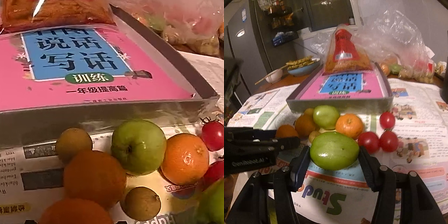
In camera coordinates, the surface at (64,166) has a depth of 6.0 inches.
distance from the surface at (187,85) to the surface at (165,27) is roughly 7.7 inches
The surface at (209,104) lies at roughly 8.2 inches from the camera.
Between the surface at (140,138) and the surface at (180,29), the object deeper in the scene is the surface at (180,29).
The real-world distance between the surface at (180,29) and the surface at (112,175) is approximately 14.2 inches.
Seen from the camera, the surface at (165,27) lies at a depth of 15.7 inches.
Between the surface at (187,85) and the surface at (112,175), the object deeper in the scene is the surface at (187,85).
